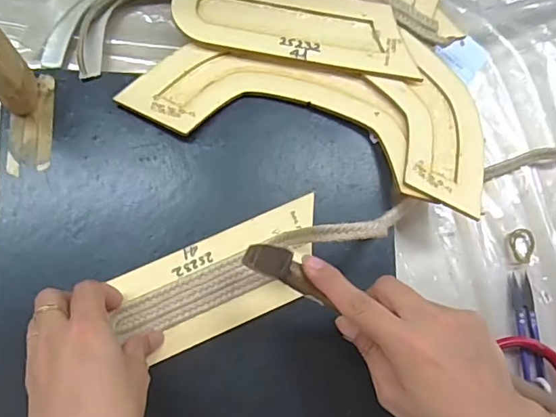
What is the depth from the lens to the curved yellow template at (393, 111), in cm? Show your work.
Edge pixels: (115, 97), (482, 203)
Actual size across the line of sight ≈ 30.6 cm
Apparent size = sqrt((482 - 115)^2 + (203 - 97)^2) = 382 px
Focal length ≈ 490 px
Depth = focal length * actual size / apparent size = 490 * 30.6 / 382 = 39.3 cm
